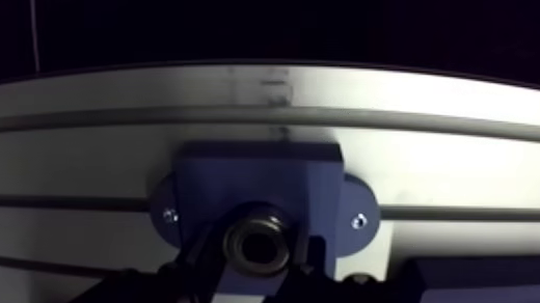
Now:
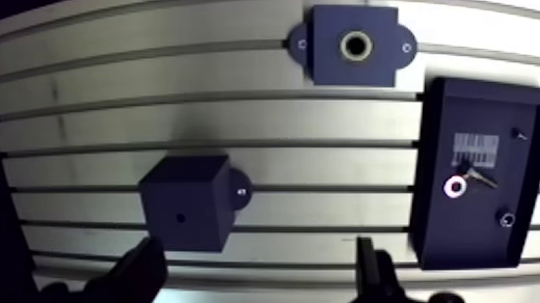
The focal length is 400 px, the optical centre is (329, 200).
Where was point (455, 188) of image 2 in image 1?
out of view
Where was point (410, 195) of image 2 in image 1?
out of view
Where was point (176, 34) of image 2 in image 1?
[2, 174]
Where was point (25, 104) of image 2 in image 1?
out of view
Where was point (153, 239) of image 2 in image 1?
moved
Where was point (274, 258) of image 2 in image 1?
out of view
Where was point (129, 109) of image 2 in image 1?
out of view
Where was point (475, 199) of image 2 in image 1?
out of view
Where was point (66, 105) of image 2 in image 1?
out of view
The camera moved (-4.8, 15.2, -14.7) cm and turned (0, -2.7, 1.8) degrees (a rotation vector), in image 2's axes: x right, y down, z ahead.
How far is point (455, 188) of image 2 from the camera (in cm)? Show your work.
Same point in image 1: out of view, so can't triangulate
Depth by eye ~ 41.3 cm
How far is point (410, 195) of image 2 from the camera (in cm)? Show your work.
Same point in image 1: out of view, so can't triangulate
Depth by eye ~ 42.4 cm
